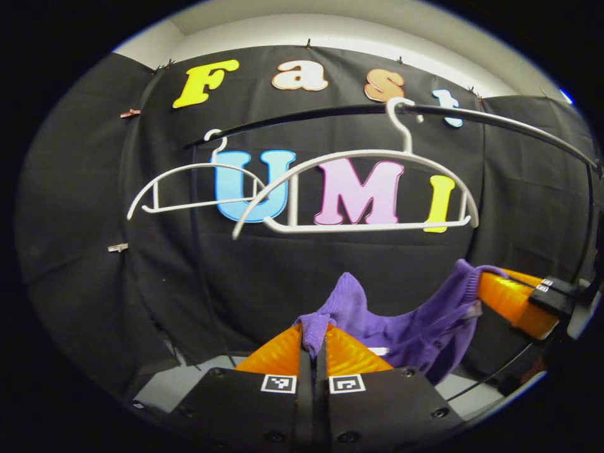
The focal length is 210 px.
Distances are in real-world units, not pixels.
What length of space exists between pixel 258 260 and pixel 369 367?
74.0cm

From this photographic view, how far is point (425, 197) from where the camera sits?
2.466ft

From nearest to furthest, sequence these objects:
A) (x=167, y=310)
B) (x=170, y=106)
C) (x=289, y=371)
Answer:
(x=289, y=371), (x=170, y=106), (x=167, y=310)

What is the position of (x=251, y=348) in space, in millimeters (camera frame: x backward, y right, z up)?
(-888, -287, -756)

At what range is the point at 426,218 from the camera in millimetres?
774

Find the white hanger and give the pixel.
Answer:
(351,189)

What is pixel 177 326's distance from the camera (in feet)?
2.779

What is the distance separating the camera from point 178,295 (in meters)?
0.824

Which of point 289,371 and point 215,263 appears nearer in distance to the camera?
point 289,371

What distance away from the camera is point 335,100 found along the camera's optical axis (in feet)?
2.144

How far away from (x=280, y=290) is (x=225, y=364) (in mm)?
693

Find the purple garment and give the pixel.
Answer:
(408, 327)

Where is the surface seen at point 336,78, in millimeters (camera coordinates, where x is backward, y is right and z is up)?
(-625, 134, 714)

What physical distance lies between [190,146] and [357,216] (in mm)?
634

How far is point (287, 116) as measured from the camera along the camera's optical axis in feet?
0.826

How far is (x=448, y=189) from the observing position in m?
0.742

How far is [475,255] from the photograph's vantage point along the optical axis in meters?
0.755

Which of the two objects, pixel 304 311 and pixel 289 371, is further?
pixel 304 311

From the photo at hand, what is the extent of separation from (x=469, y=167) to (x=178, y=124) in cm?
139.2

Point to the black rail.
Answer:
[496,123]
